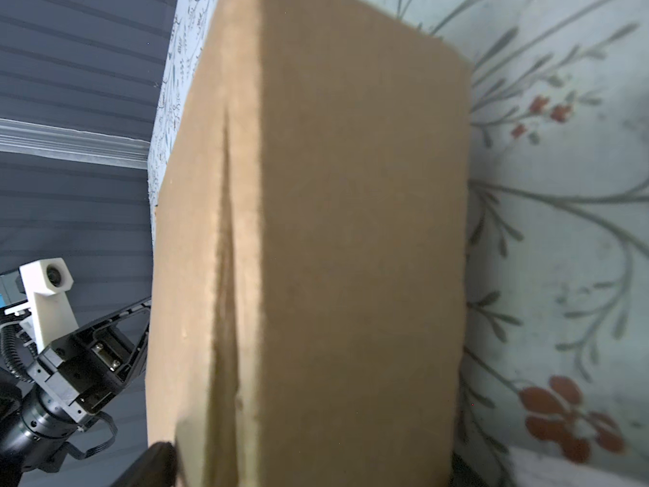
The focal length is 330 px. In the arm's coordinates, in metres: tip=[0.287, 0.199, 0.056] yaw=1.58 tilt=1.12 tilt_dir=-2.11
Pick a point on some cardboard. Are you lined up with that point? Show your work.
Cardboard: at (295, 174)
Where the gripper would land, going straight down: (405, 424)
Error right in the picture ≈ 0.032 m (measured parallel to the ground, though from here the point appears left of the landing spot)
Error up in the picture ≈ 0.067 m
Picture right, in the arm's axes = (cos(yaw), sin(yaw)) = (cos(1.58), sin(1.58)) = (-0.009, 1.000)
Picture up, in the arm's axes = (-sin(yaw), cos(yaw)) = (-1.000, -0.009)
Move = error right × picture right + error up × picture up = 0.032 × (-0.009, 1.000) + 0.067 × (-1.000, -0.009) = (-0.067, 0.031) m
Goal = tip + move = (0.287, 0.199) + (-0.067, 0.031) = (0.220, 0.230) m
Length of the move = √((-0.067)² + 0.031²) = 0.074 m
Lined up (within 0.02 m)? 0.074 ≥ 0.02, so no
